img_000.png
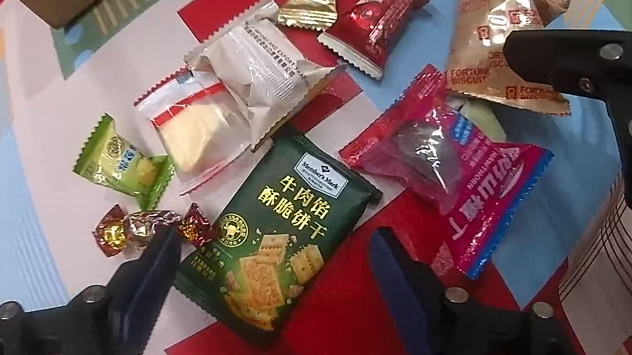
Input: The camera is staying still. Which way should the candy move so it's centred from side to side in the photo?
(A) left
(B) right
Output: A
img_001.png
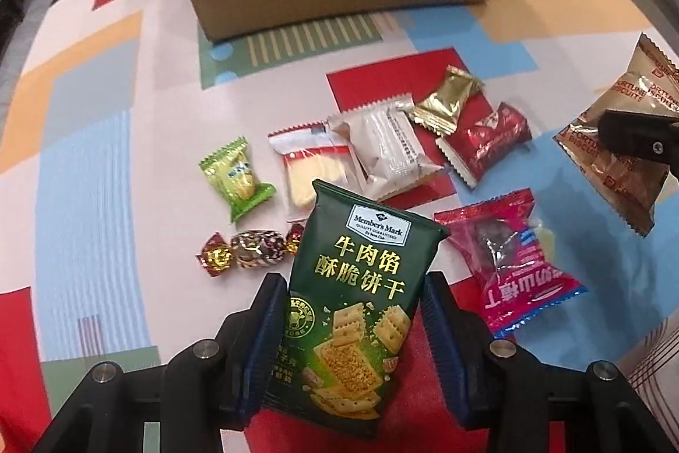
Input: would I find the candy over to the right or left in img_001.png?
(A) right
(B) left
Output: B
